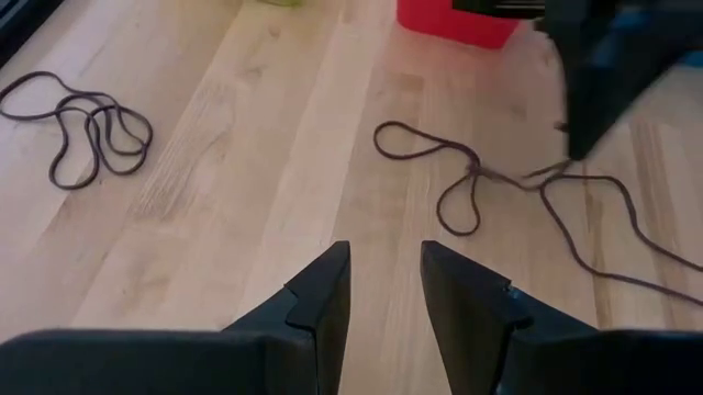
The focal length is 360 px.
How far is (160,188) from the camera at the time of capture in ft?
0.84

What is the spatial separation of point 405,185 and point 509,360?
215 millimetres

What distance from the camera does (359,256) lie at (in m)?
0.24

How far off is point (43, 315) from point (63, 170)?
0.342 ft

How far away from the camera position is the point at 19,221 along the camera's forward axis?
238 mm

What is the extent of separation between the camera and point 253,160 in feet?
0.89

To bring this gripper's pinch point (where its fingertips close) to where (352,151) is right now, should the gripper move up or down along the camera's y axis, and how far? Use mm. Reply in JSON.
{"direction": "up", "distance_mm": 58}

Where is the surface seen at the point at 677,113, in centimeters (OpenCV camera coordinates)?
(29.9, -8.1, 32.6)

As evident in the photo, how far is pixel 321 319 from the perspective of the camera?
0.06 metres

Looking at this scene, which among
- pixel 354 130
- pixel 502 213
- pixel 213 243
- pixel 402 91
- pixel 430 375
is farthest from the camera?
pixel 402 91

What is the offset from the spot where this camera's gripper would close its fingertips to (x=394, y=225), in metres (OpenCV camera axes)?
(0.019, -0.002, 0.147)

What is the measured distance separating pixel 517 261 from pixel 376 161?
0.13m

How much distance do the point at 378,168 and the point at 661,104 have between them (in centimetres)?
28.2

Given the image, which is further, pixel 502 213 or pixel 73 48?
pixel 73 48

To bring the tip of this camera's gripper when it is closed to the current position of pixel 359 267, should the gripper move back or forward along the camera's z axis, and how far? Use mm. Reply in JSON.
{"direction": "forward", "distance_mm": 132}

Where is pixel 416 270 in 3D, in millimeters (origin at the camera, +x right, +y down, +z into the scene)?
(42, 47, 243)

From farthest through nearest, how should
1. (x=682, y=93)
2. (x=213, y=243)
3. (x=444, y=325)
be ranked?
(x=682, y=93), (x=213, y=243), (x=444, y=325)

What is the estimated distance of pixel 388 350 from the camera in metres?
0.22

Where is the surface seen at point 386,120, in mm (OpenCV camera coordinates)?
(26, -68, 298)

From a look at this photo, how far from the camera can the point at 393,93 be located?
31.2cm

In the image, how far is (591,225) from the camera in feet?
0.88

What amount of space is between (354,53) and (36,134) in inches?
10.40

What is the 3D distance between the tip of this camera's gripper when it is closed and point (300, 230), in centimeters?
14.8

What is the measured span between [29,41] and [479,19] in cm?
39.8

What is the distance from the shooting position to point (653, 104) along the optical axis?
1.079 ft

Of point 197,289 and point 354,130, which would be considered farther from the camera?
point 354,130

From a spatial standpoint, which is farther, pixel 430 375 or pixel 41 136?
pixel 41 136
